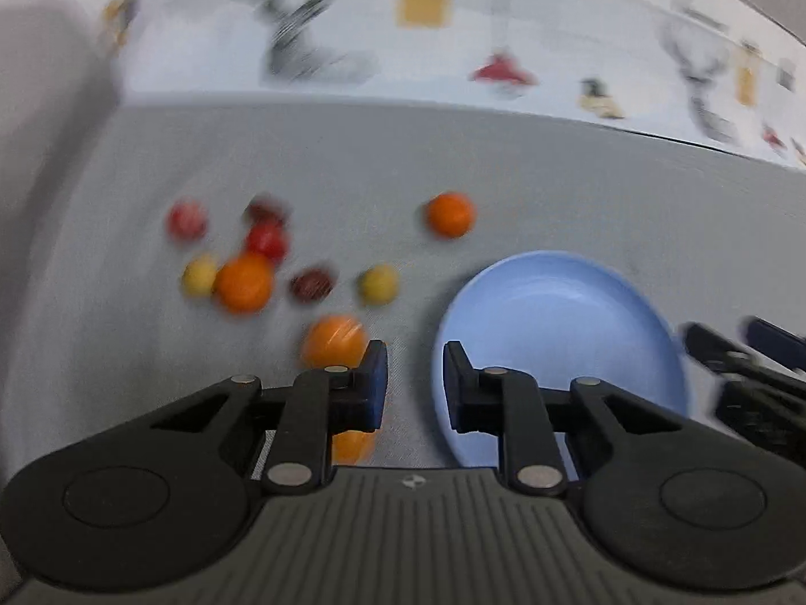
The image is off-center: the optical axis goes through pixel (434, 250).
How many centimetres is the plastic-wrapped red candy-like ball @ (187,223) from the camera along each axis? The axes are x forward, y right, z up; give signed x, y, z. 26.4, -16.1, 1.8
